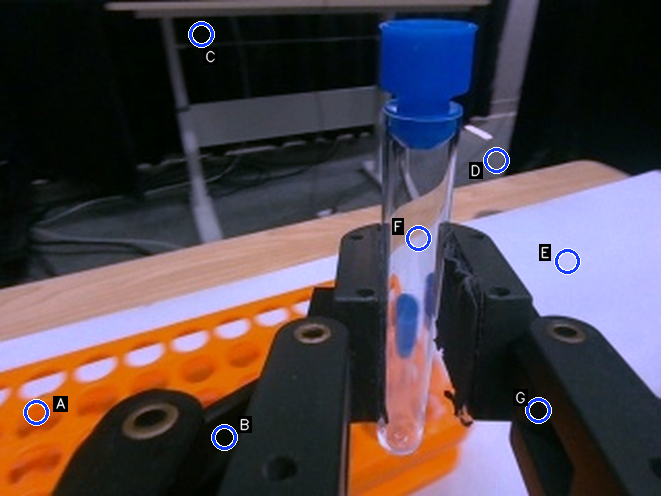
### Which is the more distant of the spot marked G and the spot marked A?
The farther one is the spot marked A.

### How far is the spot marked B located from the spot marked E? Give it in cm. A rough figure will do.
Somewhere around 38 cm.

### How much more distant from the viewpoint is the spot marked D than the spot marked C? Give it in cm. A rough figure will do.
Approximately 41 cm.

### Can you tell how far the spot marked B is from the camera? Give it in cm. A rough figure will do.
Approximately 7 cm.

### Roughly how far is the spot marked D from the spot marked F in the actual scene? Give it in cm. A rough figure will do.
They're about 220 cm apart.

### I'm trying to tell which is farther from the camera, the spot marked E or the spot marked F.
The spot marked E is further away.

